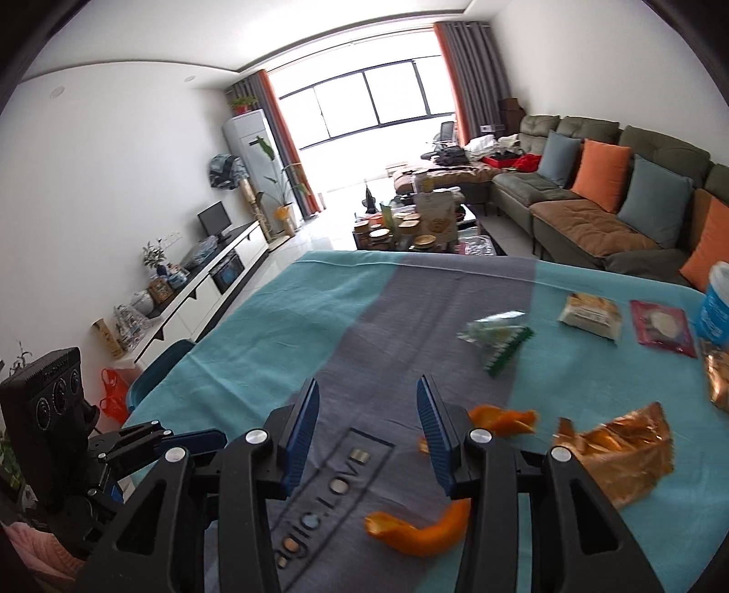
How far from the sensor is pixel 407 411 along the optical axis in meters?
0.199

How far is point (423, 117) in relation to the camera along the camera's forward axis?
3794mm

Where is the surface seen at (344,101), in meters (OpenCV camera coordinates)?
(-0.376, -3.678, 3.753)

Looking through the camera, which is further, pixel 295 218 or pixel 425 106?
pixel 425 106

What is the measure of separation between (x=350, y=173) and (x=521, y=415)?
16.404 feet

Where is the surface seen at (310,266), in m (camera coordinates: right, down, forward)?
(-0.089, -0.079, 0.432)

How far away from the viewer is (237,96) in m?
2.540

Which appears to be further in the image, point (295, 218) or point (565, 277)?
point (295, 218)

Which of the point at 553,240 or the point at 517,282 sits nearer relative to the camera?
the point at 517,282

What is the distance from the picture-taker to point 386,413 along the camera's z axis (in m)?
0.202

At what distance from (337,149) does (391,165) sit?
983 mm

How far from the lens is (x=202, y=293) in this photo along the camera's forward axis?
6.019 feet

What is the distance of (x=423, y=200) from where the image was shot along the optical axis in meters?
1.019

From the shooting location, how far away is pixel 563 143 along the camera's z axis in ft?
4.208

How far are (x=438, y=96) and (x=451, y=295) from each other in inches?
198.64

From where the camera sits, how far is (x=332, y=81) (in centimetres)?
350.5

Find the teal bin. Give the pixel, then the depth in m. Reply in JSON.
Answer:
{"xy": [155, 365], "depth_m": 0.463}

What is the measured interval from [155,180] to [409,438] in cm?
268.3
